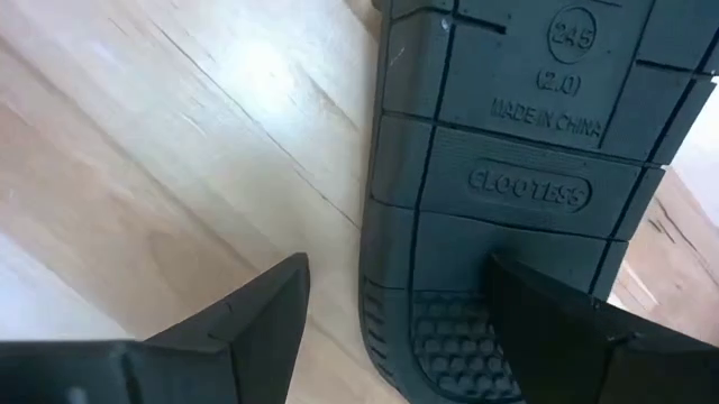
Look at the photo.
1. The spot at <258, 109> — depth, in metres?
0.097
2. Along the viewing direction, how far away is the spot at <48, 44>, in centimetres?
8.4
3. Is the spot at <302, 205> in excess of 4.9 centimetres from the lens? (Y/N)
Y
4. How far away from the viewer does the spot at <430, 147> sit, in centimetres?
8.9
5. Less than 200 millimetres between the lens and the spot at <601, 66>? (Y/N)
Y
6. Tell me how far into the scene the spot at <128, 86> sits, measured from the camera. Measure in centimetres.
8.9
